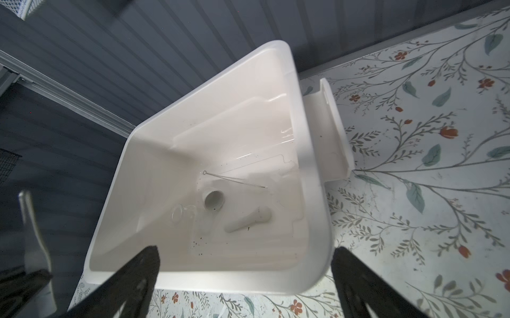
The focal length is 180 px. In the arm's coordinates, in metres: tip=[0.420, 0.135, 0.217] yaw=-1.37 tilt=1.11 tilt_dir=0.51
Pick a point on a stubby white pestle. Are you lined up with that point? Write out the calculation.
Stubby white pestle: pixel (261, 214)
Spot straight below the gripper: (271, 259)
Gap right in the image: about -0.087 m
Gap up in the image: about 0.077 m
Image right, in the arm's axes = (cos(yaw), sin(yaw)) = (cos(-1.37), sin(-1.37)) = (0.199, -0.980)
Image up, in the arm's axes = (-sin(yaw), cos(yaw)) = (0.980, 0.199)
Move = gap right * image right + gap up * image up = -0.087 * (0.199, -0.980) + 0.077 * (0.980, 0.199) = (0.058, 0.101) m
Target = tip + move = (0.420, 0.135) + (0.058, 0.101) = (0.478, 0.236) m
Distance to move = sqrt(0.058^2 + 0.101^2) = 0.116 m
Lined up (within 0.02 m)? 0.116 >= 0.02, so no
